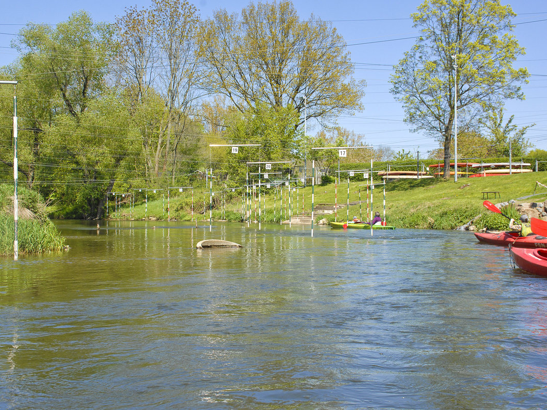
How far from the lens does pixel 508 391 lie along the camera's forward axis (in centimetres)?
535

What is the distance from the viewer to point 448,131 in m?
41.4

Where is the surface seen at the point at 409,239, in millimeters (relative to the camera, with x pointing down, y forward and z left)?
(1623, 23772, -6297)

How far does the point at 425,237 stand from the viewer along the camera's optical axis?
2490 cm

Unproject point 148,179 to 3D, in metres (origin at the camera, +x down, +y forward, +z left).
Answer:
(-2.62, 52.75, 12.99)

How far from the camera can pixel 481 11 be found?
1536 inches

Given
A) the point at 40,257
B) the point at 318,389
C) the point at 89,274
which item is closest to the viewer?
the point at 318,389

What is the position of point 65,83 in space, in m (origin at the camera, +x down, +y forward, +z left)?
(-10.48, 43.69, 17.98)

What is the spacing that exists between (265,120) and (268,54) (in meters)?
6.23

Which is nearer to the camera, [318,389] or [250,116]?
[318,389]

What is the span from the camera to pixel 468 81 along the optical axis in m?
39.5

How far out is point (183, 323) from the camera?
318 inches

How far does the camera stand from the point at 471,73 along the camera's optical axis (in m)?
38.7

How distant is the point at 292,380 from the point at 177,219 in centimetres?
4668

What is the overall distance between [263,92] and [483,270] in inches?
1601

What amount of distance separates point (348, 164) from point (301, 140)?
6.34 metres

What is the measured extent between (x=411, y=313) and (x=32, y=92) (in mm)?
40942

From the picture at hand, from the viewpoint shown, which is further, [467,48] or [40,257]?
[467,48]

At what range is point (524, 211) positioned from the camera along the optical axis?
25018 millimetres

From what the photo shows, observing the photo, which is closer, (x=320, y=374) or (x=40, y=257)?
(x=320, y=374)

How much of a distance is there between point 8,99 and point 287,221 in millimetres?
23886

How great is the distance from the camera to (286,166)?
53095mm

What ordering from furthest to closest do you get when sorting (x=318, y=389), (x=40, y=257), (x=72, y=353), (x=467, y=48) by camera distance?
(x=467, y=48)
(x=40, y=257)
(x=72, y=353)
(x=318, y=389)
